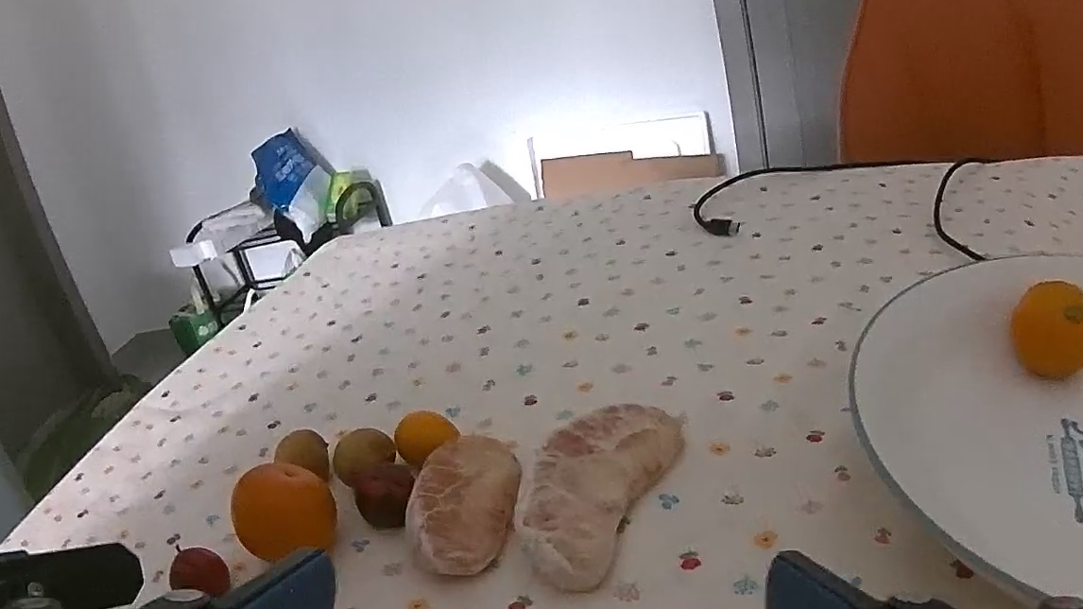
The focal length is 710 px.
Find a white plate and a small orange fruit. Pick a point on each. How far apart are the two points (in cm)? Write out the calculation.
White plate: pixel (978, 442), depth ~ 21.6 cm
Small orange fruit: pixel (421, 433), depth ~ 28.5 cm
Gap across the image ~ 20.4 cm
Depth gap = 28.5 - 21.6 = 6.9 cm
Distance = sqrt(gap across the image**2 + depth gap**2) = sqrt(20.4**2 + 6.9**2) = 21.5 cm
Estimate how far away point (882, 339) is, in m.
0.23
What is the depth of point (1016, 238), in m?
0.34
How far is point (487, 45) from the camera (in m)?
1.62
